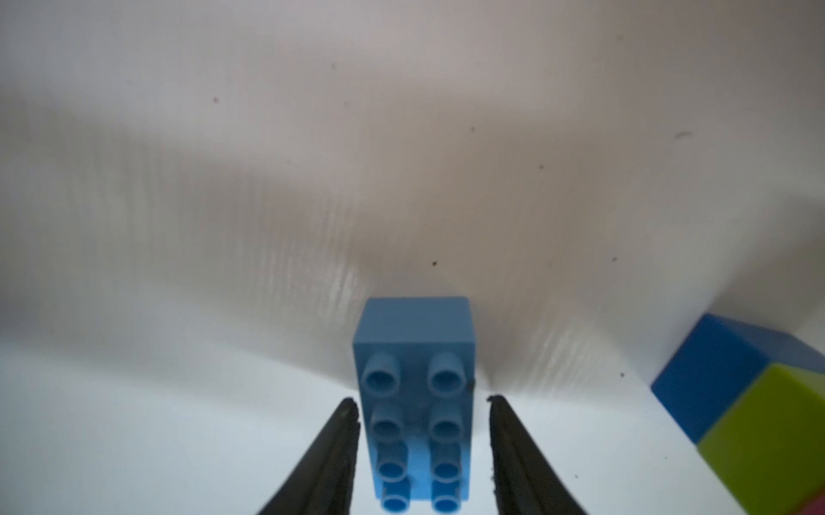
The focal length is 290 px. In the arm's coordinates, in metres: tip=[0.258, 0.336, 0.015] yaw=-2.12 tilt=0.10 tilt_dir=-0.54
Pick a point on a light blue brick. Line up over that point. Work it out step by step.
Light blue brick: at (414, 339)
Going straight down, the gripper lands at: (417, 418)
Gap right in the image ≈ 0.000 m
Gap up in the image ≈ 0.037 m
Image right, in the arm's axes = (cos(yaw), sin(yaw)) = (cos(-2.12), sin(-2.12)) = (-0.522, -0.853)
Image up, in the arm's axes = (-sin(yaw), cos(yaw)) = (0.853, -0.522)
Move = gap right × image right + gap up × image up = 0.000 × (-0.522, -0.853) + 0.037 × (0.853, -0.522) = (0.032, -0.019) m
New position = tip + move = (0.258, 0.336) + (0.032, -0.019) = (0.290, 0.317) m
Distance to move = √(0.032² + (-0.019)²) = 0.037 m
Lined up to begin with (within 0.02 m)? 0.037 ≥ 0.02, so no
